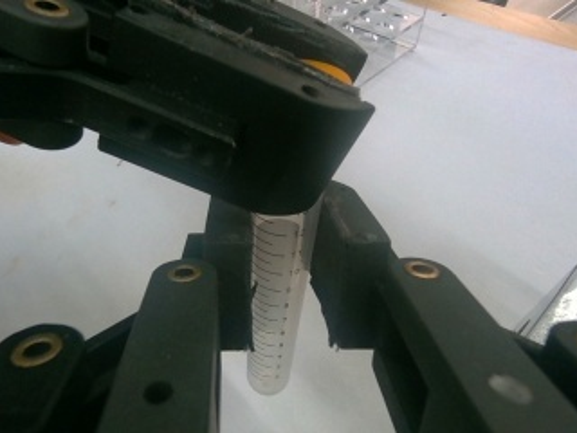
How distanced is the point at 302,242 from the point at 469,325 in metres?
0.038

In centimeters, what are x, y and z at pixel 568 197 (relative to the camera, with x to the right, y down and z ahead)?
(17.2, -1.2, 25.8)

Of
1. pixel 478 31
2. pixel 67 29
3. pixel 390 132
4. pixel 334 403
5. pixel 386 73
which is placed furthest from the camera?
pixel 478 31

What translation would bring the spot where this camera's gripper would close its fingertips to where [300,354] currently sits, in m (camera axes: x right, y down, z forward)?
(0.007, 0.061, 0.080)

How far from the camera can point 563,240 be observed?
23.6 cm

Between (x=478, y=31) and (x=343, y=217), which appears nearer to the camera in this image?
(x=343, y=217)

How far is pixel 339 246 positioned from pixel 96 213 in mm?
218

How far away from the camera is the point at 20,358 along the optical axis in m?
0.052

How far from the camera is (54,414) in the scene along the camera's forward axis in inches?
1.81

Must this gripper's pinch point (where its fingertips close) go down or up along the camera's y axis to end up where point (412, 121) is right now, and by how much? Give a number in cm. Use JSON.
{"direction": "up", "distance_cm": 7.9}

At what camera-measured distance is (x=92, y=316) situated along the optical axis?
20.3 cm

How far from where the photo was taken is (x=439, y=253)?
0.756ft

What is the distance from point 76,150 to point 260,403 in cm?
23.1

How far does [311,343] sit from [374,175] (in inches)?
4.96

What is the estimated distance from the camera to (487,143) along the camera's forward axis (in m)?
0.292

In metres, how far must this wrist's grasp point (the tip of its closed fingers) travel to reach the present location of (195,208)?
0.152

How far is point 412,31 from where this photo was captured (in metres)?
0.369

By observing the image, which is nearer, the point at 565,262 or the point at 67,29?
the point at 67,29

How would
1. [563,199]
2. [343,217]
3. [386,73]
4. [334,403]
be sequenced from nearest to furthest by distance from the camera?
[343,217] < [334,403] < [563,199] < [386,73]

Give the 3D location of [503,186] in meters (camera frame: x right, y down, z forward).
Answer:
(0.137, -0.019, 0.264)

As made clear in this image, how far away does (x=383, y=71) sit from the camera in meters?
0.352

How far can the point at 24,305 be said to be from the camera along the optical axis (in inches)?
8.12

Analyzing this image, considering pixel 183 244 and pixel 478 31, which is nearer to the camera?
pixel 183 244

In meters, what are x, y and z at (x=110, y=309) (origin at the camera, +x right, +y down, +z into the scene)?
(-0.097, 0.051, 0.205)

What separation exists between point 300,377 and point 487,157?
200mm

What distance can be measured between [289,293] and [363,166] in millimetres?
193

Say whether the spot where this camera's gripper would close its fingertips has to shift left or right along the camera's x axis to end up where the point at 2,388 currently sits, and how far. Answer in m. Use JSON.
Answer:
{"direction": "left", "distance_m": 0.035}
